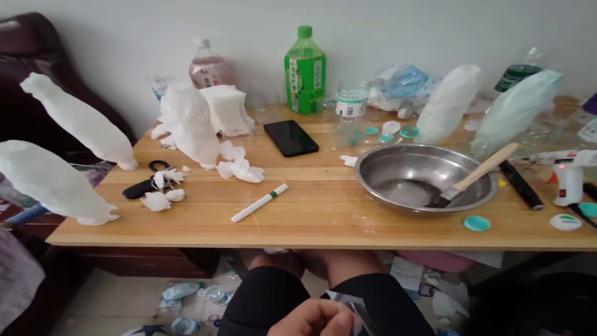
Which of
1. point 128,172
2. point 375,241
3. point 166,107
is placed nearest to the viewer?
point 375,241

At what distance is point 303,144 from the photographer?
32.24 inches

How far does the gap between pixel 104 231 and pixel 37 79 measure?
28.7 cm

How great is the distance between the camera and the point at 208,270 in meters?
0.904

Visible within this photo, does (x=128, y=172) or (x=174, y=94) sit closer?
(x=174, y=94)

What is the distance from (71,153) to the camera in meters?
0.916

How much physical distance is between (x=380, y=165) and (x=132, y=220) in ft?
1.408

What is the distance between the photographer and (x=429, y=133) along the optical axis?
0.504m

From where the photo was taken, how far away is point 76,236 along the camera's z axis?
1.250 feet

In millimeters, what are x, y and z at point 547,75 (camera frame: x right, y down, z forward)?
(350, -165, 428)

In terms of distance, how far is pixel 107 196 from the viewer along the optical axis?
457mm

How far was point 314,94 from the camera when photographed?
681mm

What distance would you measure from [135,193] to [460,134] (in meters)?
0.685

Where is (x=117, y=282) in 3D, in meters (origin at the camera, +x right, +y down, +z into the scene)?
(-0.751, 0.615, 0.963)

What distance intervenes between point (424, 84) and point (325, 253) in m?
0.527

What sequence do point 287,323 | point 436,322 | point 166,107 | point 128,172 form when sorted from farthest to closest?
point 436,322 > point 128,172 > point 166,107 > point 287,323

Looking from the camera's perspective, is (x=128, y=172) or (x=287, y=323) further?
(x=128, y=172)

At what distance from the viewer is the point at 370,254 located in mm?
564

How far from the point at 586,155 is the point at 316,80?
50.6 centimetres

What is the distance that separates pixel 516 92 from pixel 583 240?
0.982ft

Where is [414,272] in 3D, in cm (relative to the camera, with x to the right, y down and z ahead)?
(46.4, 54.3, 96.3)

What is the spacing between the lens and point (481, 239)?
0.363 metres
